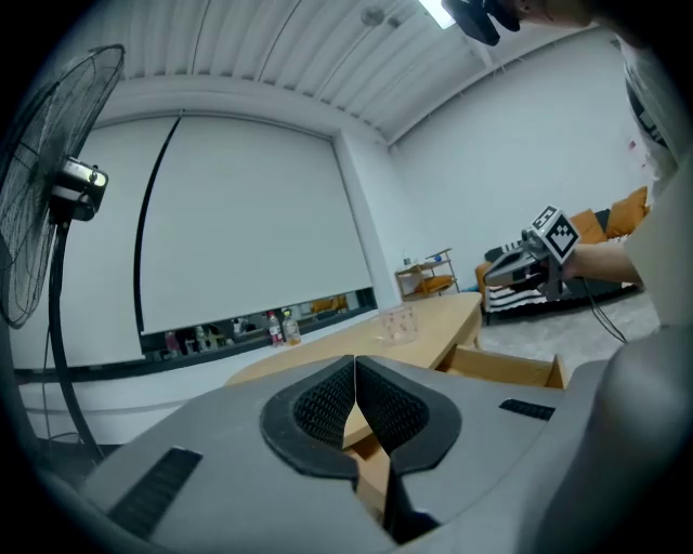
Q1. Depth of the spot at pixel (470, 294) from the viewer, in millimetres? Format: JSON
A1. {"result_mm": 661}

Q2. Can you tell me which is farther away, the spot at pixel (443, 363) or the spot at pixel (494, 205)? Format: JSON
A2. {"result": "spot at pixel (494, 205)"}

Q3. From where the camera stands, is the spot at pixel (348, 137) or the spot at pixel (291, 340) closer? Format: JSON
A3. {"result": "spot at pixel (291, 340)"}

Q4. How far from the spot at pixel (348, 137) is the spot at pixel (256, 167), in millimetres? Format: JSON
A4. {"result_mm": 1195}

Q5. What's the depth to the spot at pixel (366, 166), in millimetres? Format: JSON
A5. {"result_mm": 1662}

Q6. What's the length of the vector from the spot at pixel (494, 205) to the spot at pixel (443, 363), in millimetres? Format: JSON
A6. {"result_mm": 1963}

